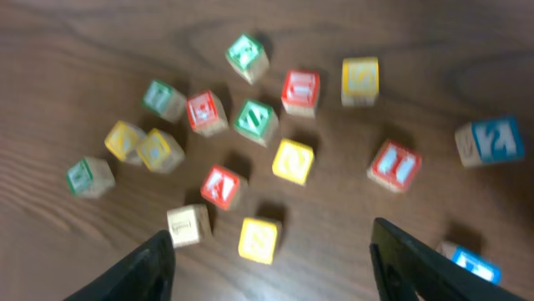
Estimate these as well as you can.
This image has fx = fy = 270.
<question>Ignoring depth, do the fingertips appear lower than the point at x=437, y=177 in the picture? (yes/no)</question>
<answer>Yes.</answer>
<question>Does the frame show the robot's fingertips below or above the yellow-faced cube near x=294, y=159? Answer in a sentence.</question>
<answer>The robot's fingertips appear below the yellow-faced cube near x=294, y=159 in the frame.</answer>
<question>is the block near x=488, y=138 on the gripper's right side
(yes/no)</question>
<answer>yes</answer>
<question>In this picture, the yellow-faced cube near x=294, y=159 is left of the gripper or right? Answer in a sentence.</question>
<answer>For alignment with the yellow-faced cube near x=294, y=159, the direction of travel is right.</answer>
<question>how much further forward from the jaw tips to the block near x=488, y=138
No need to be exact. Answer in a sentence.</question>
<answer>Along where the gripper points, the separation between its tips and the block near x=488, y=138 is 0.12 m.</answer>
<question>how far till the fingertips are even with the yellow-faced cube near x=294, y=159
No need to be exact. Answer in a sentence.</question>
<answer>For the fingertips to be even with the yellow-faced cube near x=294, y=159, the arm must advance 0.14 m.</answer>
